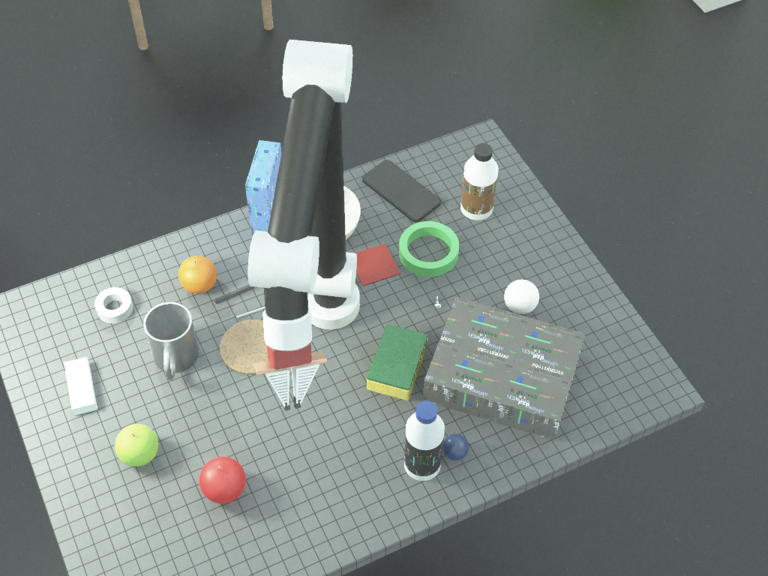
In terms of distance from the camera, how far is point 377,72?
3307 mm

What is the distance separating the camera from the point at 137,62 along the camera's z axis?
10.903ft

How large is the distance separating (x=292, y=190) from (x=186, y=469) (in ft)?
1.697

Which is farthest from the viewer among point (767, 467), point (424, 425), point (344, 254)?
point (767, 467)

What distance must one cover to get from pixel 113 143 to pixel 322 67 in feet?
6.139

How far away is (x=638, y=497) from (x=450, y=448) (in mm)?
996

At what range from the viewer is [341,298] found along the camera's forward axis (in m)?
1.805

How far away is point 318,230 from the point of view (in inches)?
65.10

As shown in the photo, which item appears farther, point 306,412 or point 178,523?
point 306,412

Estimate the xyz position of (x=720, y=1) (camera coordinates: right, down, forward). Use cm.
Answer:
(103.5, -88.3, 345.8)

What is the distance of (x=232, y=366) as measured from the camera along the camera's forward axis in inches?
70.26

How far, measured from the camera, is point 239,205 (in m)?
3.005

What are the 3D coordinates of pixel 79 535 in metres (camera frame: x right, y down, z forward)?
(-0.438, 0.357, 1.619)

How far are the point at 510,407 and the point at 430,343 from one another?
0.198 m

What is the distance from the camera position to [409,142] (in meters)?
3.144

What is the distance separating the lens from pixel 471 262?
1.915 metres

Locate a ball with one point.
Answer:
[455,447]
